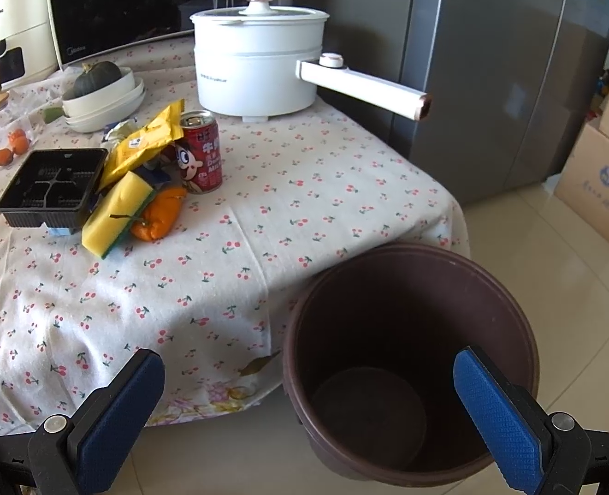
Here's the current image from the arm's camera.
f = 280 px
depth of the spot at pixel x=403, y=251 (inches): 15
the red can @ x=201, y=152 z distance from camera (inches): 14
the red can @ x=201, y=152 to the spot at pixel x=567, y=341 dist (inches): 32
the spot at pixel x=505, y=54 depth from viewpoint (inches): 21
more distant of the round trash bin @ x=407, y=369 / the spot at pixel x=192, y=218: round trash bin @ x=407, y=369
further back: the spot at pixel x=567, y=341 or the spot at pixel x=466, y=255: spot at pixel x=567, y=341
